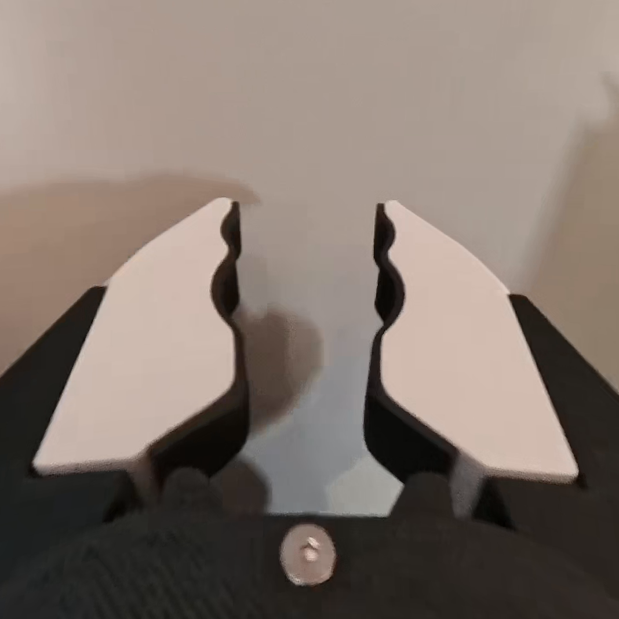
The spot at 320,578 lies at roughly 2.2 in from the camera.
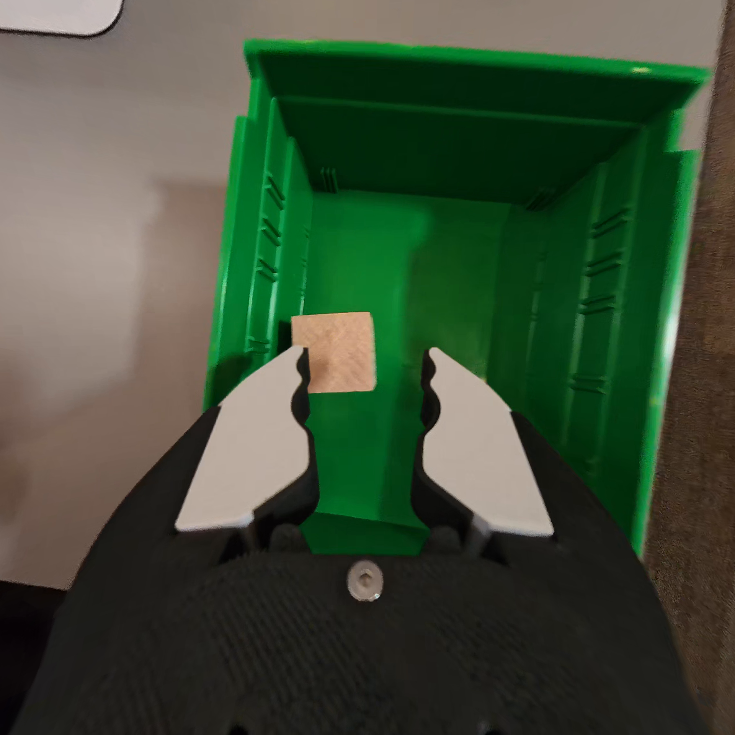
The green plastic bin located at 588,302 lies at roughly 7.3 in from the camera.
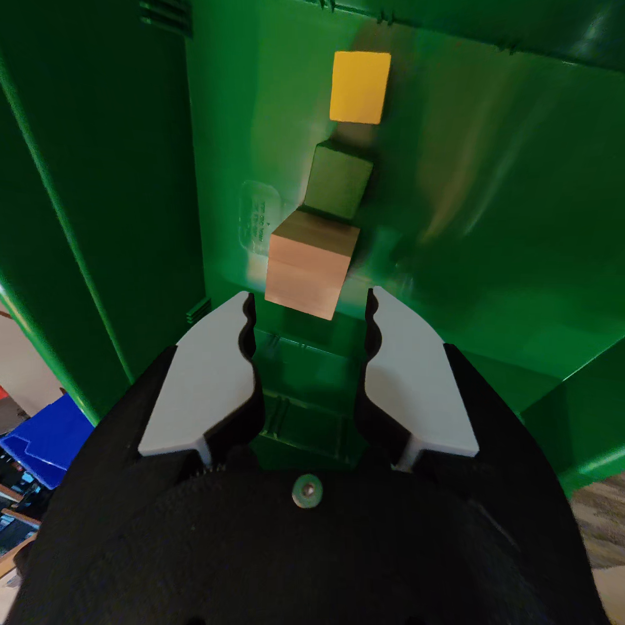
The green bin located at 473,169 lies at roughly 4.7 in from the camera.
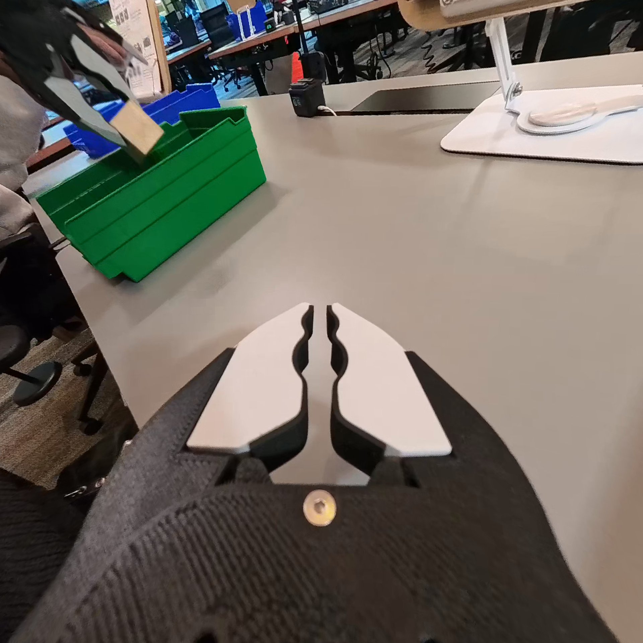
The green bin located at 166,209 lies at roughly 14.1 in from the camera.
